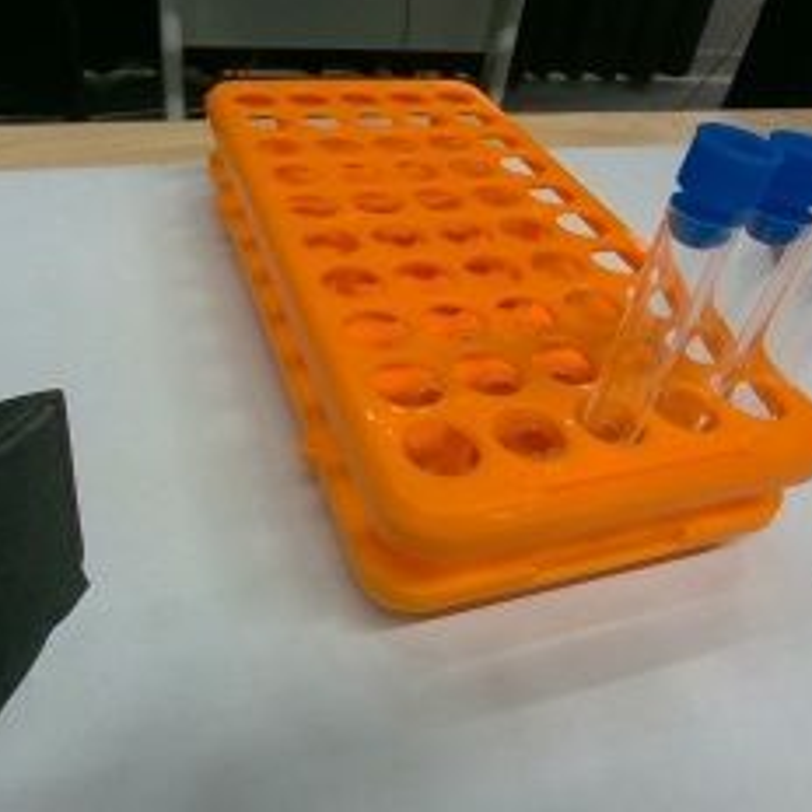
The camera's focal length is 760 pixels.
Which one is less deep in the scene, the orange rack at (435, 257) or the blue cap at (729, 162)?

I'd say the blue cap.

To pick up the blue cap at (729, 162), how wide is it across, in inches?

Probably around 0.6 in.

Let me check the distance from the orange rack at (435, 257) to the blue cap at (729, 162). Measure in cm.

Estimated: 10.9 cm.

